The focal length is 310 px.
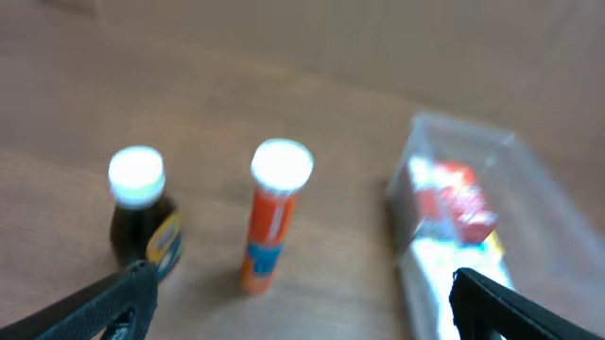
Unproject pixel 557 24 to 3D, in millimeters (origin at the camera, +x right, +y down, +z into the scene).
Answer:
(426, -248, 512)

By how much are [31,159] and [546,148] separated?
80.5cm

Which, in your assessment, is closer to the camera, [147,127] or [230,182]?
[230,182]

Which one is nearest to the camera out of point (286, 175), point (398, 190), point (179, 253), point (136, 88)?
point (286, 175)

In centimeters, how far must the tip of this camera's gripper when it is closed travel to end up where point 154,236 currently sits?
15.1

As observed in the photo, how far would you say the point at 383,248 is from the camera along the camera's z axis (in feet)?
1.056

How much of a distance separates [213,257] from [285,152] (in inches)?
5.57

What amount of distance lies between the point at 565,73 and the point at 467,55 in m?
0.184

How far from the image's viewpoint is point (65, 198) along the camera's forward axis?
28.2 cm

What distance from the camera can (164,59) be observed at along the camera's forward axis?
51.6 cm

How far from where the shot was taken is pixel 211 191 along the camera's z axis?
32.8 centimetres

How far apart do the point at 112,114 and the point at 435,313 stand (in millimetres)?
414

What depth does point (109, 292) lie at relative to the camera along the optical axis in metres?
0.073

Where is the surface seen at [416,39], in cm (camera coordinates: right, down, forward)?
(20.1, -23.6, 54.5)

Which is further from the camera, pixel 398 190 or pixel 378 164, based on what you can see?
pixel 378 164

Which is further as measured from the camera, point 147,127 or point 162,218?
point 147,127

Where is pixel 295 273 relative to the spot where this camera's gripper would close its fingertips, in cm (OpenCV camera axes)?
(-0.7, 5.9, 18.3)

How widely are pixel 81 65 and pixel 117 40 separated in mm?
109

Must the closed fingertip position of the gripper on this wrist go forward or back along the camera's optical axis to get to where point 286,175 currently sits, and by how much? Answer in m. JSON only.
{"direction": "forward", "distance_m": 0.079}

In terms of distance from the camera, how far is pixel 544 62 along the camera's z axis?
0.548m

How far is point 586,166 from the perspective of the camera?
57.7cm

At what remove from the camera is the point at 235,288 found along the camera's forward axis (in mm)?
256

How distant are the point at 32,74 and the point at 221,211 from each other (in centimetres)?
34.2

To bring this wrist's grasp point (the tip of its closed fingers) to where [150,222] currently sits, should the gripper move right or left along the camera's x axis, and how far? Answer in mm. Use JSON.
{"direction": "left", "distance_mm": 100}

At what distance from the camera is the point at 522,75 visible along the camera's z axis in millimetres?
565

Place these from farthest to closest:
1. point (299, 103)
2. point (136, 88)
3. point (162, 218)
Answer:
1. point (299, 103)
2. point (136, 88)
3. point (162, 218)

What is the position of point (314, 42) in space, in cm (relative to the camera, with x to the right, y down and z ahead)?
(1.9, -23.8, 56.4)
